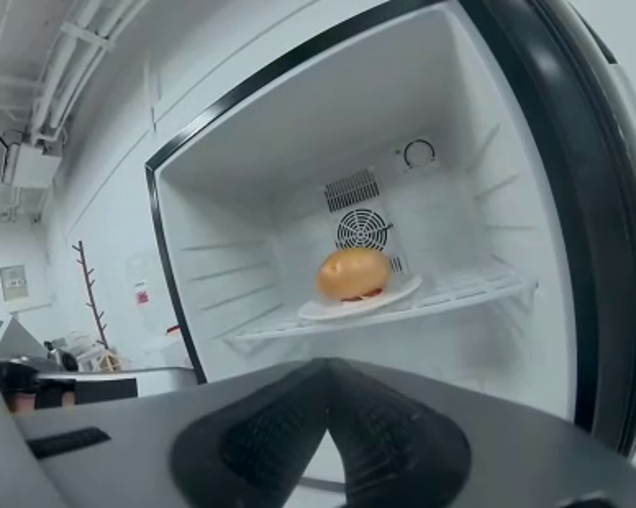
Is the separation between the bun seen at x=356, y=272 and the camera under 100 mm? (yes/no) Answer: no
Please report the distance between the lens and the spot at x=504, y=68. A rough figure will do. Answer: 12 cm
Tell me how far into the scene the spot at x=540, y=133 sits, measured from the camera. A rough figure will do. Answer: 11 cm
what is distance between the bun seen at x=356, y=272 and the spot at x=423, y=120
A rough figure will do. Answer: 24 cm
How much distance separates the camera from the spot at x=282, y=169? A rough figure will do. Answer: 39 cm
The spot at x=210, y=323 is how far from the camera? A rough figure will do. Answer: 31 cm
